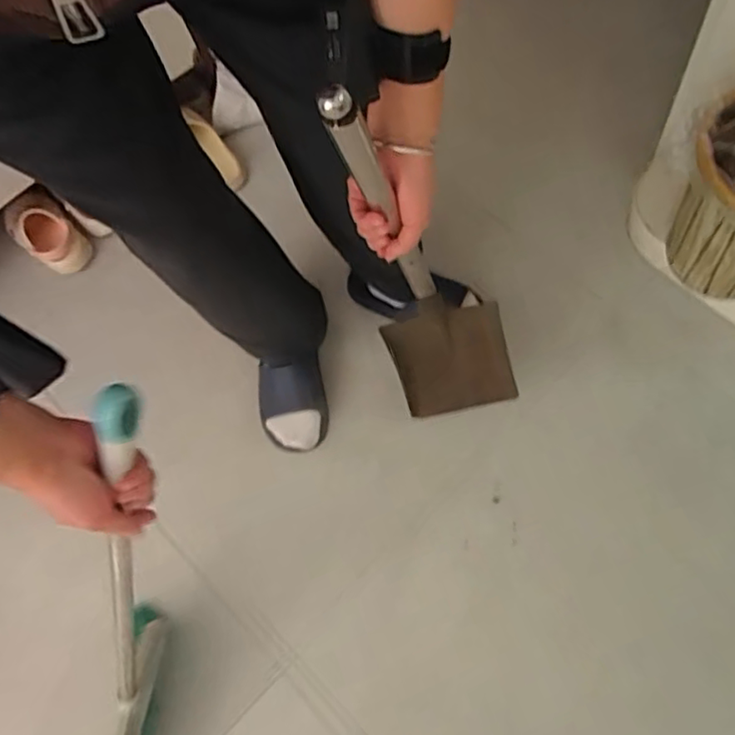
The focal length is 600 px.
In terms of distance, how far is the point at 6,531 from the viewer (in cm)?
113.9

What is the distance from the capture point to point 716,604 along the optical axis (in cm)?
87.8

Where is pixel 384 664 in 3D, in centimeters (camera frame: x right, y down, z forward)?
(3.5, 45.8, 93.3)

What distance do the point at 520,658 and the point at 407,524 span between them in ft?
0.896

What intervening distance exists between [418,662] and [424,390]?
1.373ft

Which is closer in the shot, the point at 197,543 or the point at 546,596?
the point at 546,596

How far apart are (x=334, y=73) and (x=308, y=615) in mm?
811

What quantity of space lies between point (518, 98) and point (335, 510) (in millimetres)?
1814

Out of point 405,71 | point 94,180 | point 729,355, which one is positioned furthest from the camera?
point 729,355

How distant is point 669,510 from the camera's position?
94.6cm

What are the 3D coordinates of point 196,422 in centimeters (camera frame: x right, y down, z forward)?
(-28.8, 9.8, 113.3)

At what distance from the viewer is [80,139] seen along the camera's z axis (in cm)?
55.8

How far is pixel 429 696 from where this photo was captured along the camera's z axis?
0.901 m

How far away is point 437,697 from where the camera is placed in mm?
898

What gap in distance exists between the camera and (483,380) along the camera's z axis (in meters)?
0.906

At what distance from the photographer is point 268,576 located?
3.323 feet

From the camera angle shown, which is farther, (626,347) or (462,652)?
(626,347)

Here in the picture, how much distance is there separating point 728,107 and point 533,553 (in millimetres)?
720

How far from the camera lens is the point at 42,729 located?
1.101 metres

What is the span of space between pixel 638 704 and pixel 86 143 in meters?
0.967

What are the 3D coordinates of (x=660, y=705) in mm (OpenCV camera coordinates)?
(433, 498, 823)

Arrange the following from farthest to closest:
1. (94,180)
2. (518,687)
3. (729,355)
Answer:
(729,355), (518,687), (94,180)

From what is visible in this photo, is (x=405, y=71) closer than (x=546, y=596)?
Yes
